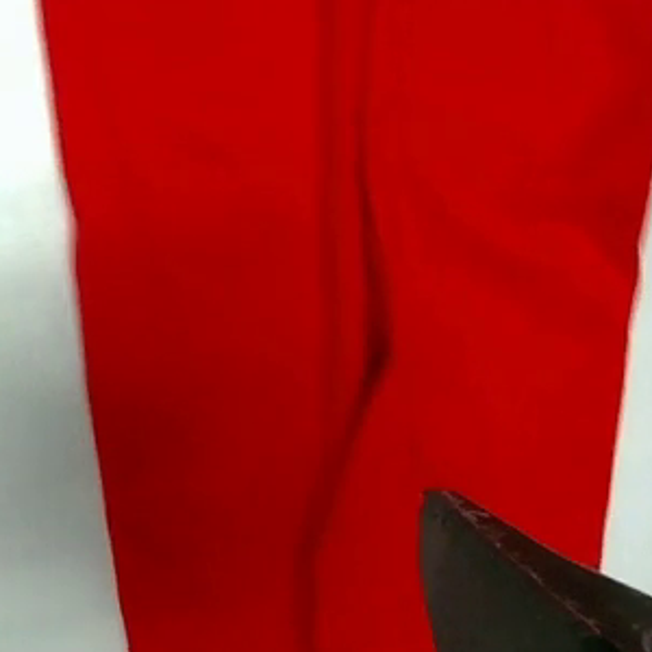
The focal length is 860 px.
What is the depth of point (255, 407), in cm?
30.9
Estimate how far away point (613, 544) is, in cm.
36.6
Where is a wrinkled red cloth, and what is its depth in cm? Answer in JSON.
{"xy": [361, 109], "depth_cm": 27.9}
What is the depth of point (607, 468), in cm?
34.7
